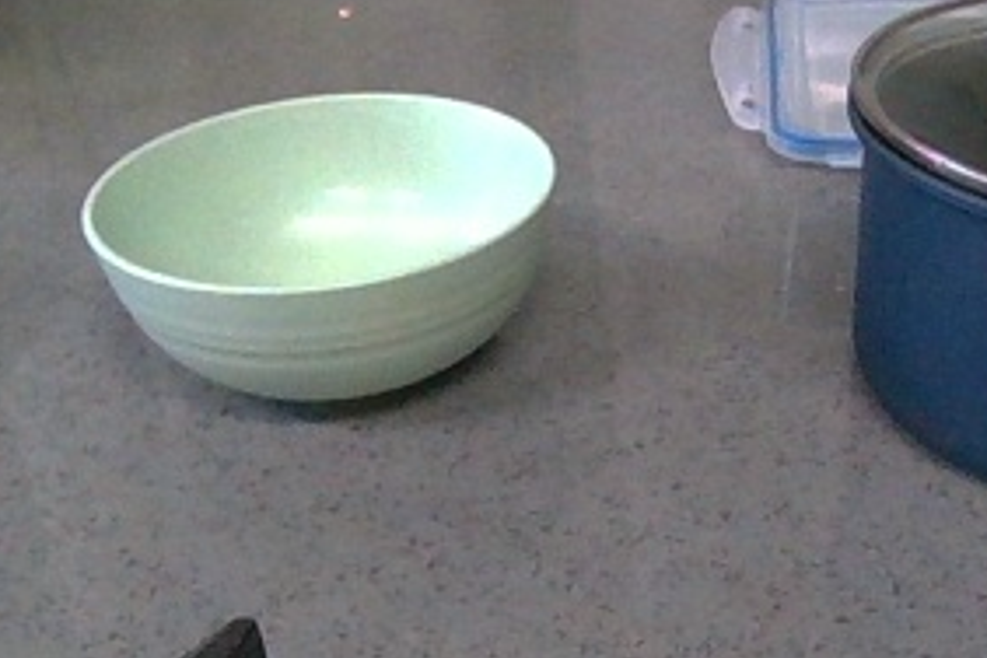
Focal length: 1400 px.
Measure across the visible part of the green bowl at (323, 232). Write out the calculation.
Real size ≈ 12.1 cm
Edges: (98, 263), (545, 236)
Size in pixels = √((545 − 98)² + (263 − 236)²) = 448 px
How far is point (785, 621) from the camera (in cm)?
33.2
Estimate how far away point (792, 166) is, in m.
0.558
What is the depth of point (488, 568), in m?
0.349
